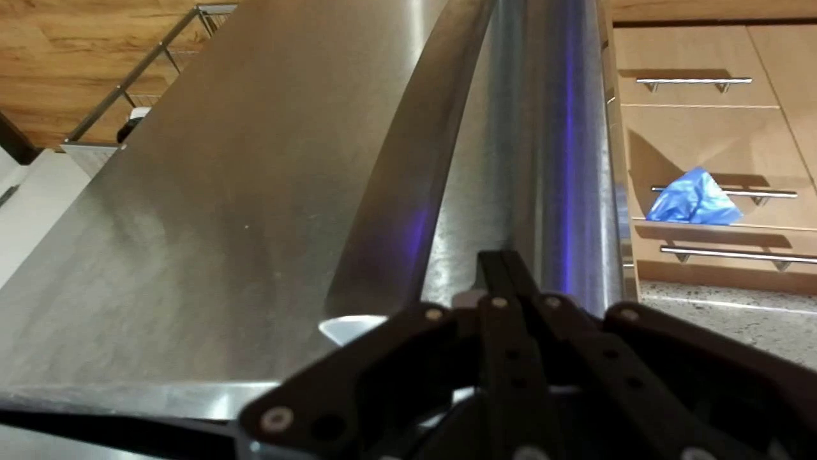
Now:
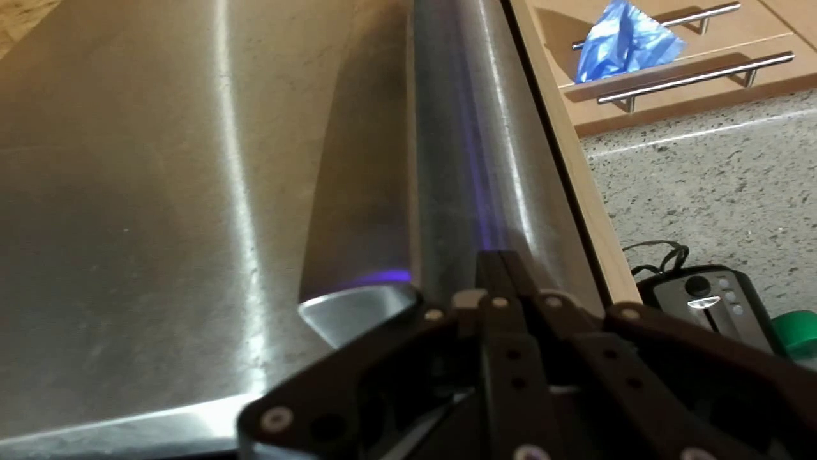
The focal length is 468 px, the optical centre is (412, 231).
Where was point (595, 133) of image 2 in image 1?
[651, 279]
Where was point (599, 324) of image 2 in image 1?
on the gripper
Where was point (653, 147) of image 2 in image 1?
[692, 305]
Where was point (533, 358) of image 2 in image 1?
on the gripper
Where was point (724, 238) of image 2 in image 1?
hidden
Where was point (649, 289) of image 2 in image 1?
hidden
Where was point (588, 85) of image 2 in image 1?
[656, 224]
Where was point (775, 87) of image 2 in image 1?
[804, 279]
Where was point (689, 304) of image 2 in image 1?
hidden
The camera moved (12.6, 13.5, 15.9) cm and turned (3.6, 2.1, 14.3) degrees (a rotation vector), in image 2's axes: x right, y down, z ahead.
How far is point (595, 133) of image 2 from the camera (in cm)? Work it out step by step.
In image 1: (651, 279)
Lens distortion: small
With the camera's turn undone = (651, 279) rotated by (-3.6, -2.1, -14.3) degrees = (639, 250)
Parallax in y = 250 - 133 = 117 px
Pixels from centre = 250 - 231 = 19 px
Depth = (focal length * move down - pixels from centre * move ahead) / parallax = (468 * 13.5 - 19 * 15.9) / 117 = (6318 - 302.1) / 117 = 6015.9 / 117 = 51.4 cm
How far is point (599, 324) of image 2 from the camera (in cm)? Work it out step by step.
In image 1: it moves with the camera, so can't triangulate
Depth ~ 12.2 cm
